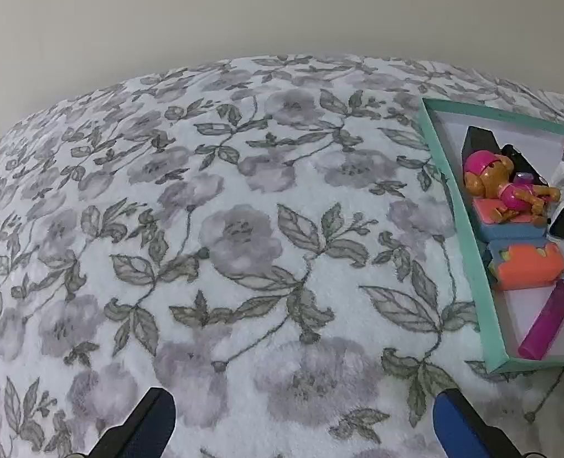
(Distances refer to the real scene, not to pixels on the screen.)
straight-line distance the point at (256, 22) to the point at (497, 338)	0.55 m
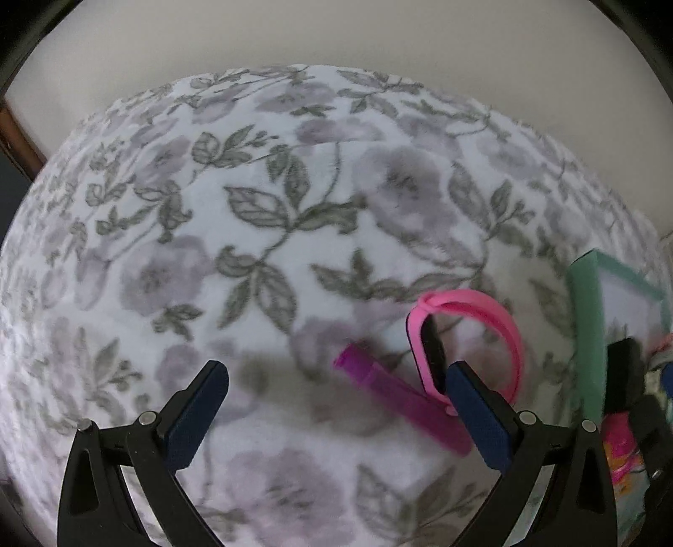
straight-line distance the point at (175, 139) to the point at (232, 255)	0.16 m
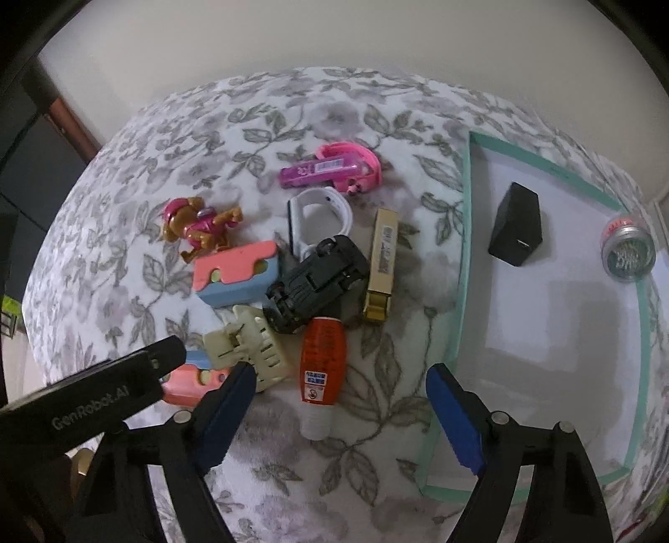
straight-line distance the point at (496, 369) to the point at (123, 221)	0.43 m
